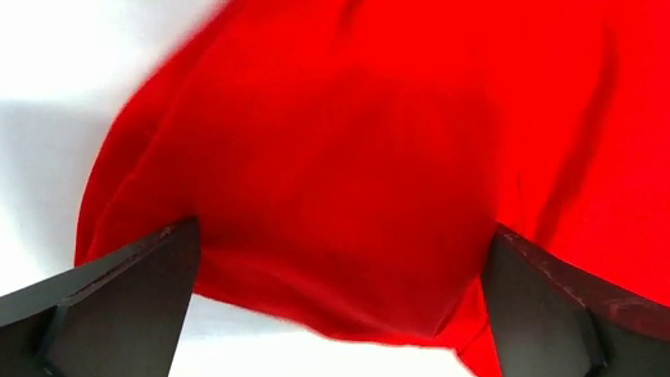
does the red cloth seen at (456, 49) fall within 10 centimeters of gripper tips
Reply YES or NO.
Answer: YES
